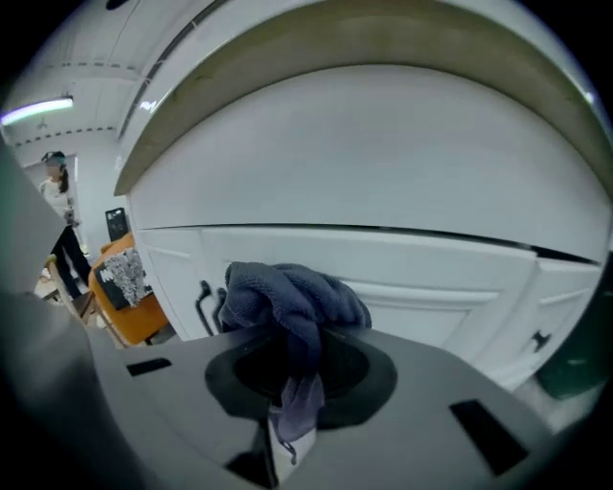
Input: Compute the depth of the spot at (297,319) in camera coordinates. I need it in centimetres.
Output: approx. 8.7 centimetres
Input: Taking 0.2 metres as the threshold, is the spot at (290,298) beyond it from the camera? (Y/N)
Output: N
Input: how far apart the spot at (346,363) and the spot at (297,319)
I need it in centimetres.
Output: approx. 4.0 centimetres
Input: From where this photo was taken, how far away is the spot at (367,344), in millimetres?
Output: approx. 65 millimetres
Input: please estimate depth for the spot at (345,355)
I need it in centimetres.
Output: approx. 7.0 centimetres
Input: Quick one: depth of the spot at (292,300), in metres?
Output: approx. 0.087 metres
